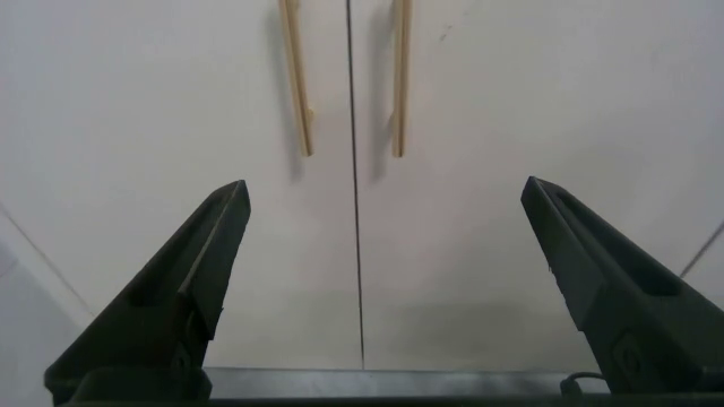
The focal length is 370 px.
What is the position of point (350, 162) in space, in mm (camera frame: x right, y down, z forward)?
(-9, -45, 376)

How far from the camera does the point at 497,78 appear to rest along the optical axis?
1.037 ft

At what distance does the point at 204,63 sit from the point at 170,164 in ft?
0.392

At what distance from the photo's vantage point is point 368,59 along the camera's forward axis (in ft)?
1.013

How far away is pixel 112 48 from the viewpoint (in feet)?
0.997

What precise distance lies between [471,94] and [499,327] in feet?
1.282

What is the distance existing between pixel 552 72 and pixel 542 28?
0.040 m

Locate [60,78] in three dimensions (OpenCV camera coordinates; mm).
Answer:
(-261, -112, 322)

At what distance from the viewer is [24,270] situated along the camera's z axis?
485 mm

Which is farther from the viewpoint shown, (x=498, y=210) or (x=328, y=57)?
(x=498, y=210)

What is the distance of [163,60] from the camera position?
31.0cm

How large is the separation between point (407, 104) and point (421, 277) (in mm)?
261

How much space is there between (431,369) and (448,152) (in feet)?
1.496

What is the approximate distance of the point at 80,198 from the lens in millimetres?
408

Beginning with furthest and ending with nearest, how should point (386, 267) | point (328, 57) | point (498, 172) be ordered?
1. point (386, 267)
2. point (498, 172)
3. point (328, 57)

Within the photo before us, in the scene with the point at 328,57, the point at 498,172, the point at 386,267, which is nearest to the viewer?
the point at 328,57

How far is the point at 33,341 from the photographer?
51.3 centimetres

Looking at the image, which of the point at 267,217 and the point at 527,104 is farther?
the point at 267,217

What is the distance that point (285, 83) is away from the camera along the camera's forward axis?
321 millimetres

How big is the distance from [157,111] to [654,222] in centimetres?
54.2

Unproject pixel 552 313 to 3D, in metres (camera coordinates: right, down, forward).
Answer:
(0.284, 0.158, 0.541)

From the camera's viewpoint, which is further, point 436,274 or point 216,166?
point 436,274

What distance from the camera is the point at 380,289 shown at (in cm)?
51.1
